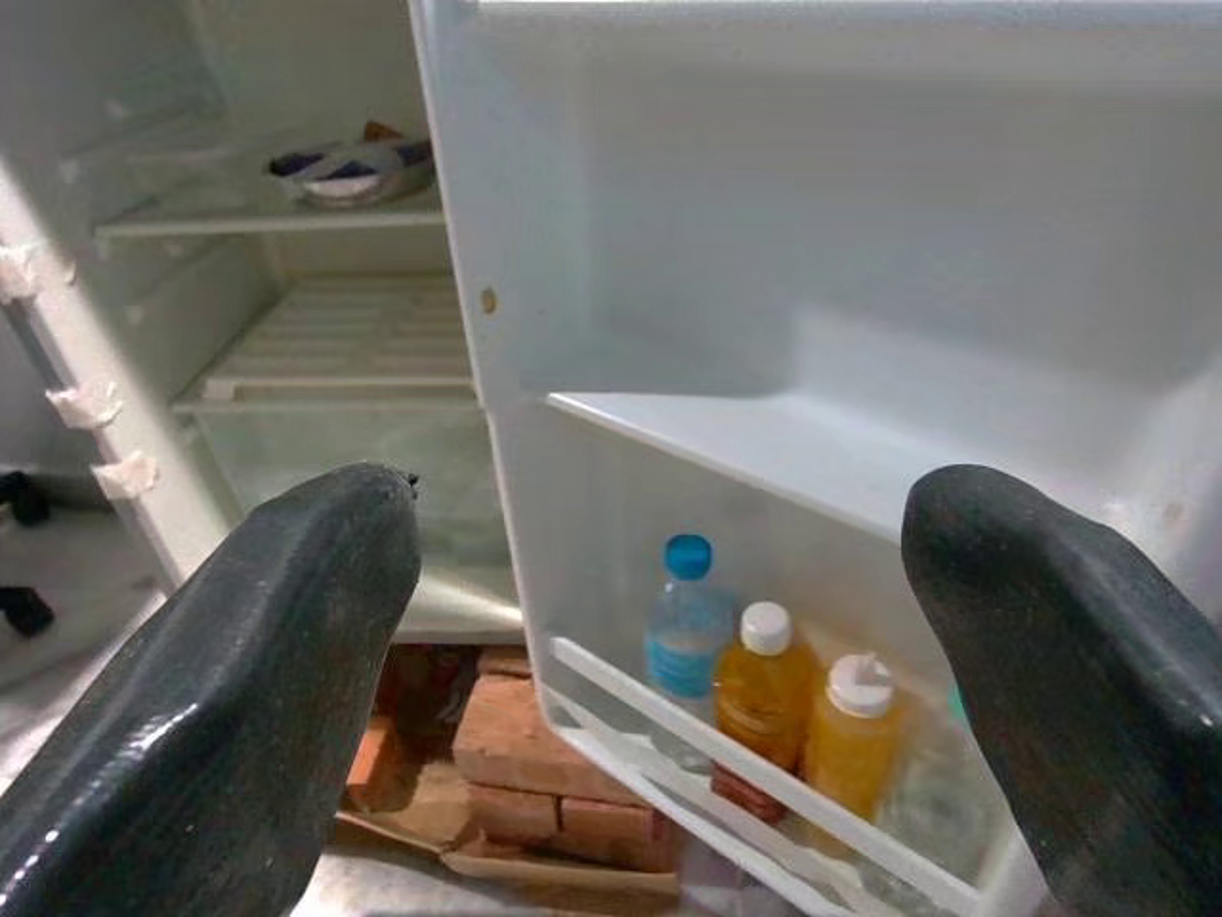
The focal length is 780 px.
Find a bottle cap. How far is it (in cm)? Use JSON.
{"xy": [766, 629], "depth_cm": 48.8}
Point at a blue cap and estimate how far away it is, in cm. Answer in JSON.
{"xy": [690, 553], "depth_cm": 51.3}
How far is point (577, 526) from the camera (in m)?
0.543
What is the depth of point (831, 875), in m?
0.515
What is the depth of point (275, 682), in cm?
6.3
